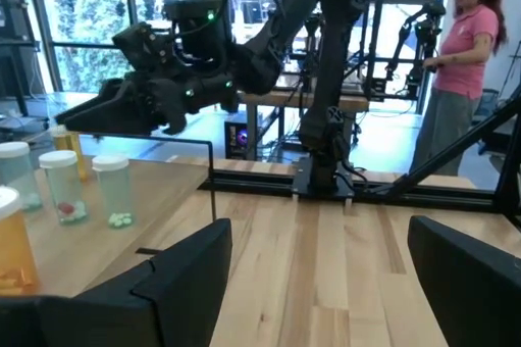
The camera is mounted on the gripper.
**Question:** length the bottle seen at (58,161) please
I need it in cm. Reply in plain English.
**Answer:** Around 6.4 cm long.

